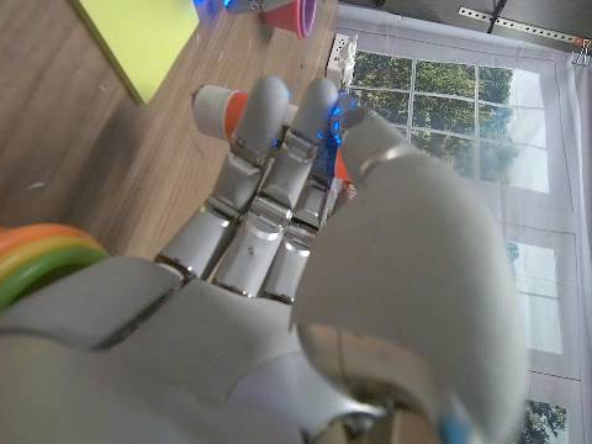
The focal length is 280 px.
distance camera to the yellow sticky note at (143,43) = 16.7 cm
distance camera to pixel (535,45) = 78.8 cm
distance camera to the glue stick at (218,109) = 13.5 cm
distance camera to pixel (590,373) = 52.1 cm
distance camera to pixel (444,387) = 4.2 cm
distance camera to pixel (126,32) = 15.6 cm
